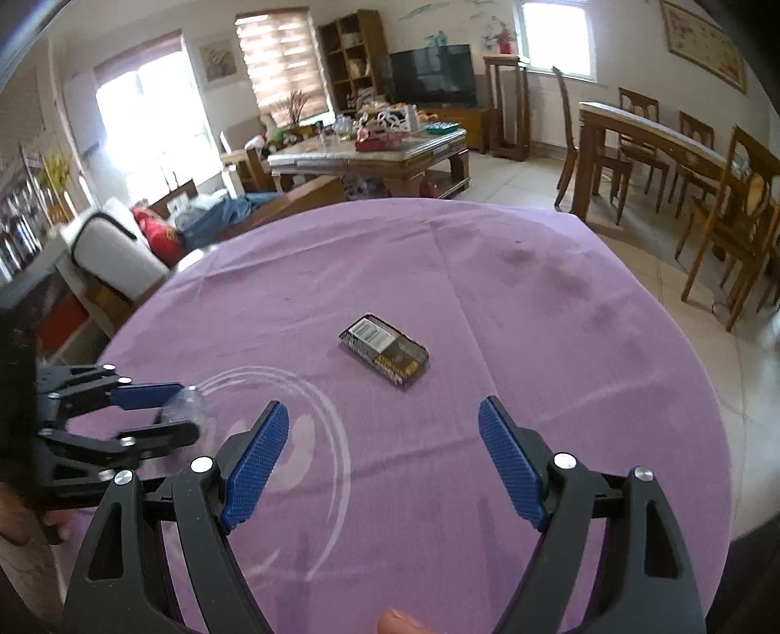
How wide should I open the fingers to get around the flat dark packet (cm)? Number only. 2.9
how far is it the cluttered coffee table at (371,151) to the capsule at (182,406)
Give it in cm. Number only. 169.7
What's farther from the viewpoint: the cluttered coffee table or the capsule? cluttered coffee table
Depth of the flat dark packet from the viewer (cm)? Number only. 17.4
